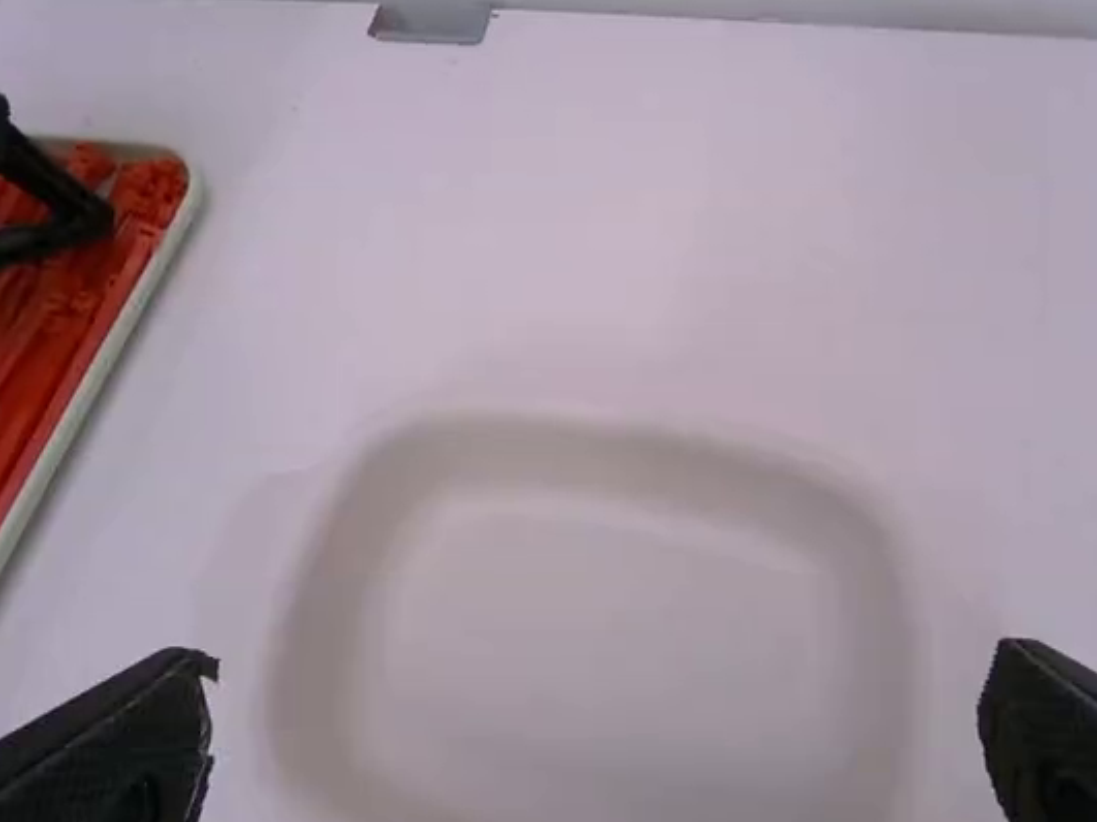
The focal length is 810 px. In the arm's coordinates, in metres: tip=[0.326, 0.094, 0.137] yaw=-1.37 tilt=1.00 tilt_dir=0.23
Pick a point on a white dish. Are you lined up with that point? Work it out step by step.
White dish: at (593, 614)
Going straight down, the gripper lands at: (637, 808)
Gap right in the image ≈ -0.013 m
Gap up in the image ≈ 0.059 m
Image right, in the arm's axes = (cos(yaw), sin(yaw)) = (cos(-1.37), sin(-1.37)) = (0.199, -0.980)
Image up, in the arm's axes = (-sin(yaw), cos(yaw)) = (0.980, 0.199)
Move = gap right * image right + gap up * image up = -0.013 * (0.199, -0.980) + 0.059 * (0.980, 0.199) = (0.055, 0.024) m
Target = tip + move = (0.326, 0.094) + (0.055, 0.024) = (0.381, 0.118) m
Length of the move = sqrt(0.055^2 + 0.024^2) = 0.060 m
Lined up (within 0.02 m)? 0.060 >= 0.02, so no
